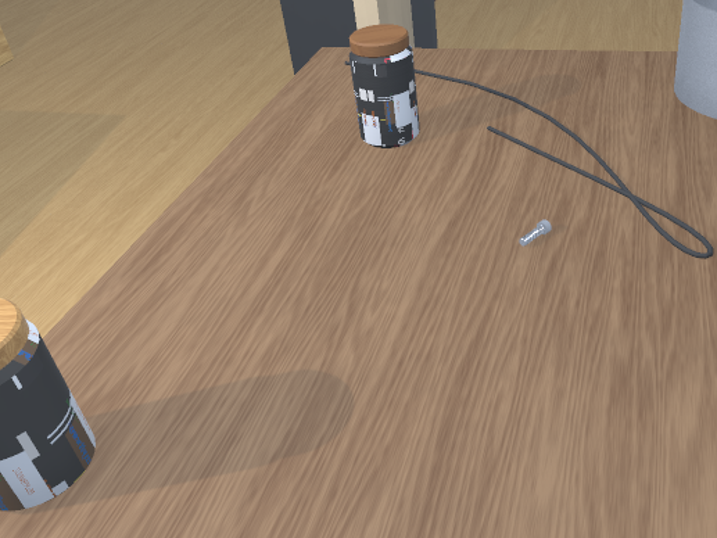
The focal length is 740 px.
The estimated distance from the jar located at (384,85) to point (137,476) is 48 cm.
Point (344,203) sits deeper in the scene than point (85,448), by 25 cm.
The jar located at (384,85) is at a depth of 80 cm.
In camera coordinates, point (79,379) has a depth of 60 cm.
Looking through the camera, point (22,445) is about 47 cm away.
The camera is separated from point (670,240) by 64 cm.
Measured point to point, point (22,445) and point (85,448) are 5 cm apart.
